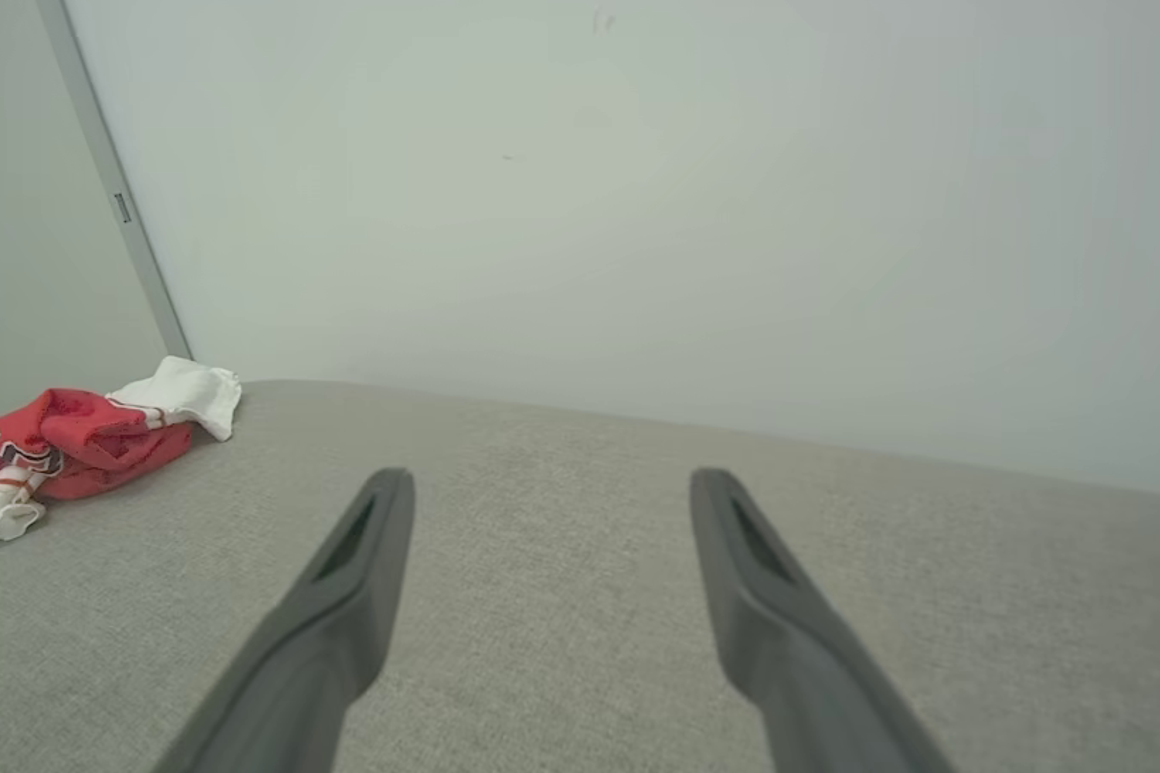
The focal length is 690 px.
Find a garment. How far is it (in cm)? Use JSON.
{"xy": [78, 439], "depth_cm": 40.3}
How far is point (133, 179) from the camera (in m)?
0.903
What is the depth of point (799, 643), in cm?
7.5
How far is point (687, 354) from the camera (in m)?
0.600
